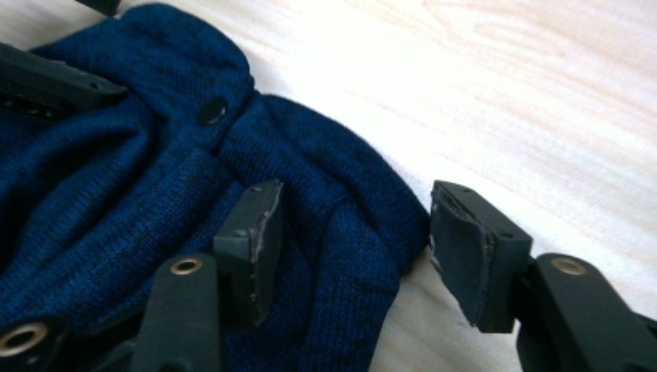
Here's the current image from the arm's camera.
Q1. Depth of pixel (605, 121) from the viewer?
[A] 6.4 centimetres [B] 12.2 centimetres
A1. B

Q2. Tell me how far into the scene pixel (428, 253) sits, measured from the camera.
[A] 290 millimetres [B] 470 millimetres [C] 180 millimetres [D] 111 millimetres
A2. D

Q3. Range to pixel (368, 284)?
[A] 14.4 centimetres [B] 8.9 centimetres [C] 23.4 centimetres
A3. B

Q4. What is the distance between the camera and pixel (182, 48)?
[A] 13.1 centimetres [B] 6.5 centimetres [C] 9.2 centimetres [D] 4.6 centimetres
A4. A

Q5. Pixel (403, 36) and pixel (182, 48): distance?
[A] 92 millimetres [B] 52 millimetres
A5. A

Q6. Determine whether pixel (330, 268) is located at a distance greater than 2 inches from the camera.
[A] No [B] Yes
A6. B

